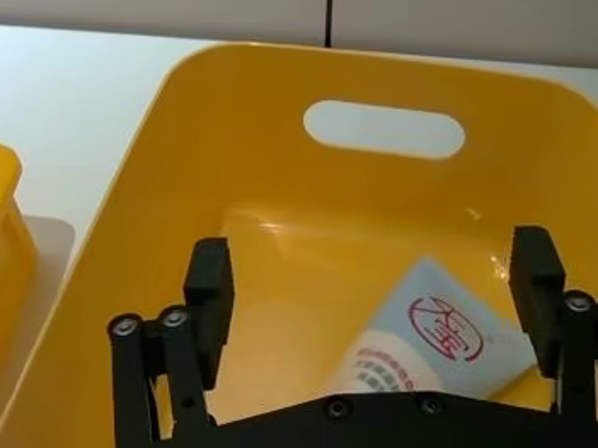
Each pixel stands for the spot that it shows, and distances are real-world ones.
- Calculate the distance from point (x=104, y=237) to point (x=581, y=121).
- 21.3 centimetres or so.
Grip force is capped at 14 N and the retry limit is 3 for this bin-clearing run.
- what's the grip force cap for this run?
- The grip force cap is 14 N.
- 50 centimetres — is the spot @ (x=426, y=334) closer than that to the camera?
- yes
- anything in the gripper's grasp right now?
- No, the black fingers are open and don't appear to be gripping anything.
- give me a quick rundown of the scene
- A glossy yellow-orange bin with a handle cutout sits on a white surface. Inside it is a pale item with a red oval logo, partly hidden by the black gripper at the bottom of the frame. Part of another yellow object shows at the left edge.
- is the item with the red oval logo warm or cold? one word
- Unknown
